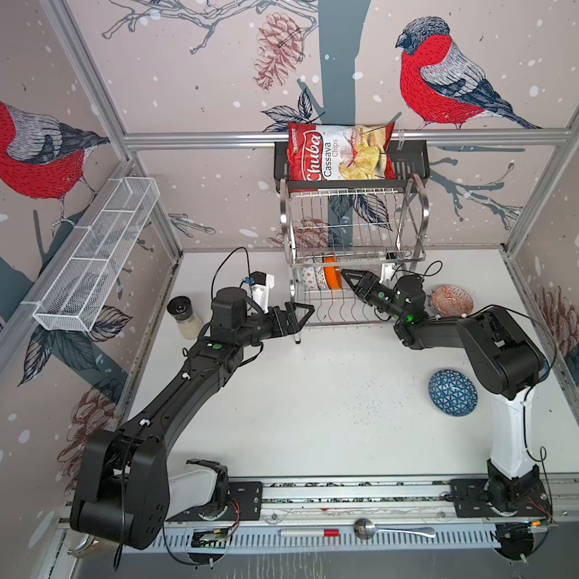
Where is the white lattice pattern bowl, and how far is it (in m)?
(321, 276), 1.005 m
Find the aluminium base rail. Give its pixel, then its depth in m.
(287, 513), 0.729 m
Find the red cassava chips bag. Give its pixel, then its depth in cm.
(316, 153), 91.0 cm
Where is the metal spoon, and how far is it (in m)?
(364, 529), 0.690 m
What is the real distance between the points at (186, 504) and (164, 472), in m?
0.176
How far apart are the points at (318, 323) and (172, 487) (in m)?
0.555
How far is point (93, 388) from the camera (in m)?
0.847
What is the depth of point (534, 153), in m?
1.017
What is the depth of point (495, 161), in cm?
105.2
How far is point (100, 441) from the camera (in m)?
0.422
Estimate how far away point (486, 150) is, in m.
1.022
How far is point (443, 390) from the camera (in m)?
0.896
